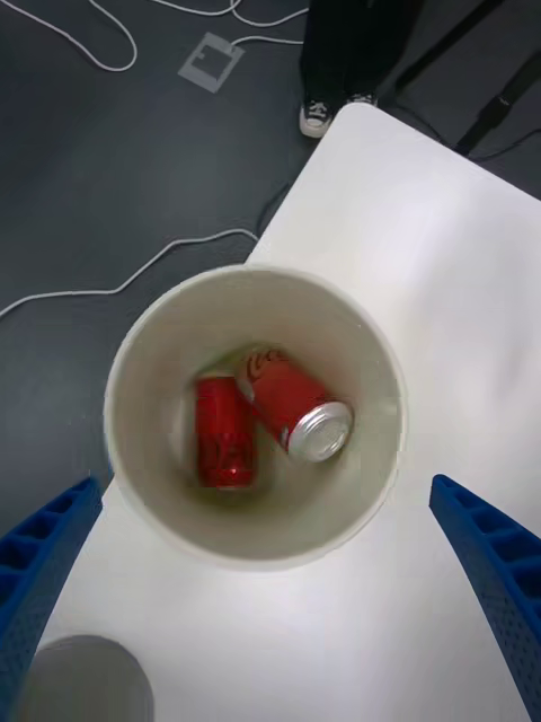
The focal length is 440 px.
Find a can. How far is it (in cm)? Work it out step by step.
Pixel: (224, 426)
Edges: (224, 376), (224, 489)
Apparent size = 489 - 376 = 113 px
Actual size ≈ 11.4 cm
Depth = focal length * actual size / apparent size = 440 * 11.4 / 113 = 44.4 cm
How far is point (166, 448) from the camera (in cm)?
41.5
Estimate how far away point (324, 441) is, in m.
0.367
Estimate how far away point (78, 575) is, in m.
0.471
